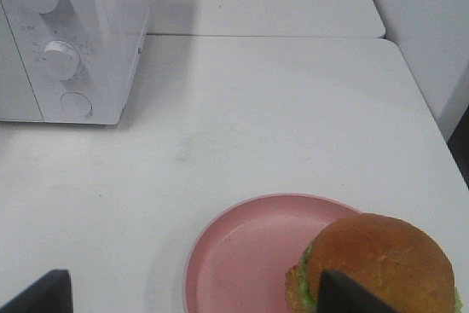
If the picture were rotated 90 degrees to the right, would the round button @ column 75, row 104 sit above or below the burger? above
A curtain is raised over the photo from its bottom edge. Which of the burger or the round button @ column 75, row 104 gets covered first? the burger
In a horizontally flipped copy of this photo, which side of the round button @ column 75, row 104 would the burger be on: right or left? left
Which half of the photo would you search to find the part of the microwave @ column 5, row 60, right or left? left
Tearing strips off a print of this image starting at its top, which of the round button @ column 75, row 104 or the burger is torn away first? the round button
In 'the burger is ___ the camera than the round button @ column 75, row 104', which phrase, farther from or closer to, would make the sentence right? closer to
